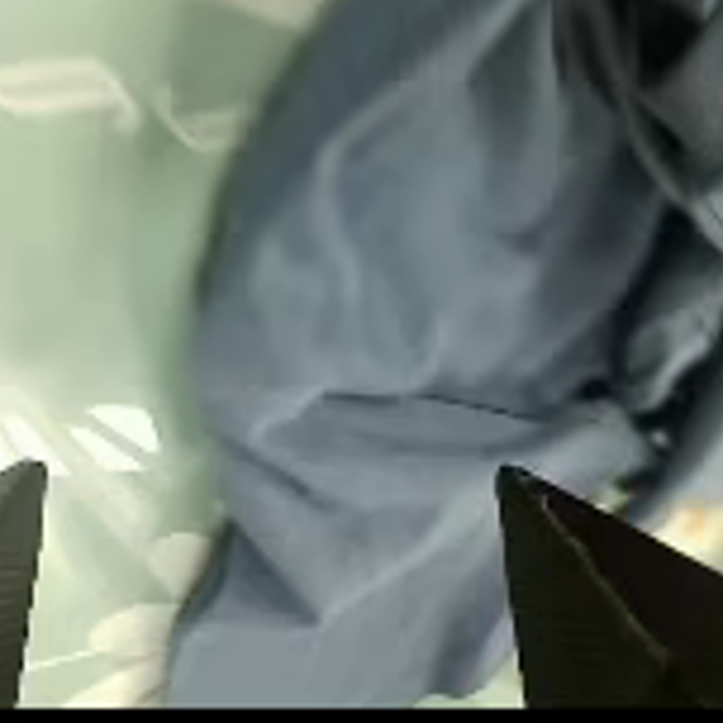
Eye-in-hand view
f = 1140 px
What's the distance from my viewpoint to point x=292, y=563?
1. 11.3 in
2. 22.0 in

1. 11.3 in

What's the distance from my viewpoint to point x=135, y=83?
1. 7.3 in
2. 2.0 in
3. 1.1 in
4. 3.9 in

1. 7.3 in

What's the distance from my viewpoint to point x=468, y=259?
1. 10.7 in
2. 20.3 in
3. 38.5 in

1. 10.7 in

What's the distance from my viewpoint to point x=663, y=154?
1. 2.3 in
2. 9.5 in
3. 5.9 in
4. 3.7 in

2. 9.5 in

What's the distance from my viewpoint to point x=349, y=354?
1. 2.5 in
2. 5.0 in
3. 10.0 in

3. 10.0 in

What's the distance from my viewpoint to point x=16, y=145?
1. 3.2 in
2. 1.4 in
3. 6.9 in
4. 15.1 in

3. 6.9 in

